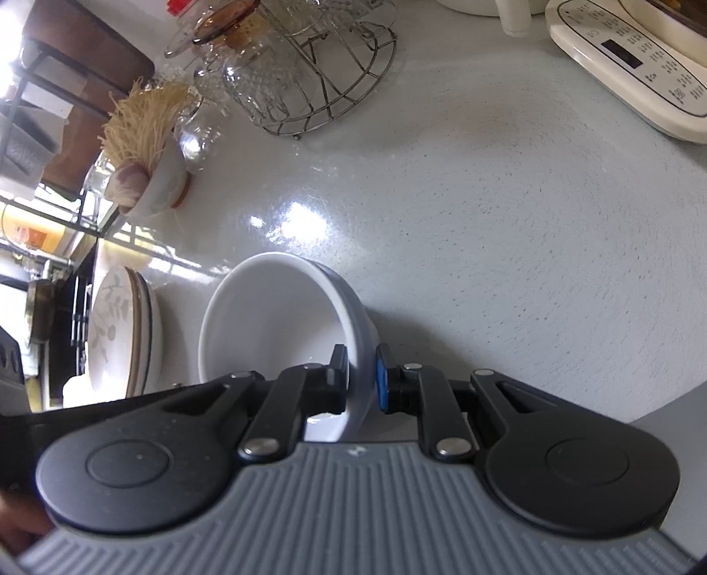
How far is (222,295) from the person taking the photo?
0.569 feet

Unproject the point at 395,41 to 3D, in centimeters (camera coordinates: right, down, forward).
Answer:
(3.6, -22.0, 25.8)

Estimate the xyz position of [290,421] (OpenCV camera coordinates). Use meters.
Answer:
(-0.015, 0.033, 0.064)

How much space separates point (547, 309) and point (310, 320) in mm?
136

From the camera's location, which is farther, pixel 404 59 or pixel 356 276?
pixel 404 59

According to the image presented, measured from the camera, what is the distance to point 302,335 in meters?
0.19

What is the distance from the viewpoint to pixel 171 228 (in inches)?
14.36

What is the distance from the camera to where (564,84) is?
0.580ft

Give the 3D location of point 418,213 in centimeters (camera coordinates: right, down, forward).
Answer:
(4.0, -3.7, 21.1)

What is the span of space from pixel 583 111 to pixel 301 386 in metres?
0.24

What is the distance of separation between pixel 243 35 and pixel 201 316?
10.04 inches

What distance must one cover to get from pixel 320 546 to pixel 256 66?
27.6 cm

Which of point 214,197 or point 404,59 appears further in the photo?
point 214,197

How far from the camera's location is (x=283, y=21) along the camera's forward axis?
19.1 centimetres

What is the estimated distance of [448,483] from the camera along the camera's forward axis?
0.04 meters

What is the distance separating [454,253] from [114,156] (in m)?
0.42

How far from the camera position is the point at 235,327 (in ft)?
0.60

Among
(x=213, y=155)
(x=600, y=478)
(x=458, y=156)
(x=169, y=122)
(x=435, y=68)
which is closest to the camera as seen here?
(x=600, y=478)

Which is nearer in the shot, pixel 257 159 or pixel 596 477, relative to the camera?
pixel 596 477

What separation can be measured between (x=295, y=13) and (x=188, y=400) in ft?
0.86

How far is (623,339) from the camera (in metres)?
0.13

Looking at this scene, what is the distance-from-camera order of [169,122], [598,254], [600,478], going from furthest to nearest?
1. [169,122]
2. [598,254]
3. [600,478]

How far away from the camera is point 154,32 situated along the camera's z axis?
1.112 feet
